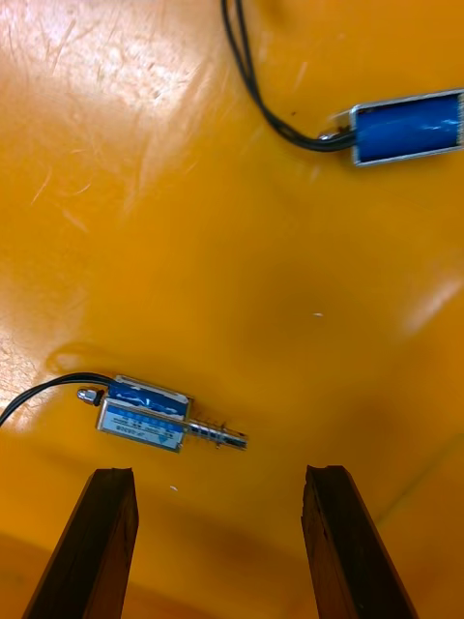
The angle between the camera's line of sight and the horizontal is 69°.
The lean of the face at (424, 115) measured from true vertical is 87°.
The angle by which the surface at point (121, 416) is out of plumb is 84°.
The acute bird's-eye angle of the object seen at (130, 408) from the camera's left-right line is 19°.
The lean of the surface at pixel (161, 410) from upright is 24°.
